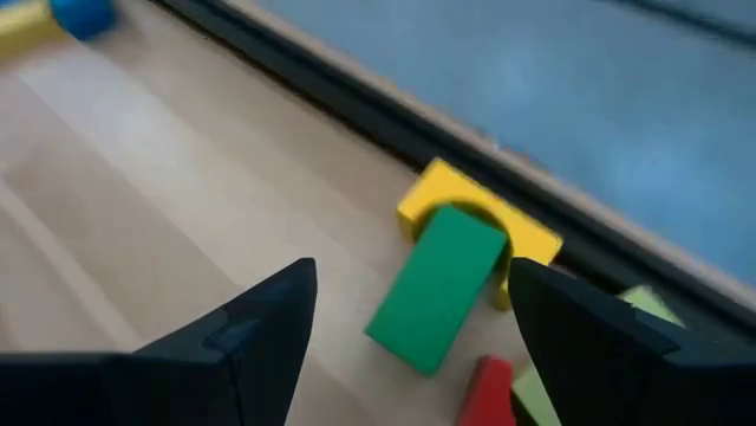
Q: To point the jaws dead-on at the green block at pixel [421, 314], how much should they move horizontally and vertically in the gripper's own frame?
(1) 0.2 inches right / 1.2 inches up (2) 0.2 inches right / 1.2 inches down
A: 2
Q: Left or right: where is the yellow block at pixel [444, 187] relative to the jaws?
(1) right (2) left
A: 1
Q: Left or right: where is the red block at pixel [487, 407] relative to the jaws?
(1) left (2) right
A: 2
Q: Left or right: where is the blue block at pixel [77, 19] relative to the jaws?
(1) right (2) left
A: 2
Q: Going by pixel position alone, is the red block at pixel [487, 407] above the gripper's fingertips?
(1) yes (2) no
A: 2
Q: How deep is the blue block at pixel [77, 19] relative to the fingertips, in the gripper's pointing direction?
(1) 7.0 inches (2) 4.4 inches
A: 1
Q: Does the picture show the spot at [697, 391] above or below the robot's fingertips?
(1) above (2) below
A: 2
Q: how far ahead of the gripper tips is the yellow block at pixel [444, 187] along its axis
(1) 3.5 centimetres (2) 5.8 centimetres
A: 2
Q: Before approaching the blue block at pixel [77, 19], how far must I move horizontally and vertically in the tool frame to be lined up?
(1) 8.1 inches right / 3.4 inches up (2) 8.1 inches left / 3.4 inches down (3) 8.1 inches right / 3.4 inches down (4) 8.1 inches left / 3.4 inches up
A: 4
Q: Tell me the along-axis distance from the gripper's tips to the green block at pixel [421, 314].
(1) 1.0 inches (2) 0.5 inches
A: 1
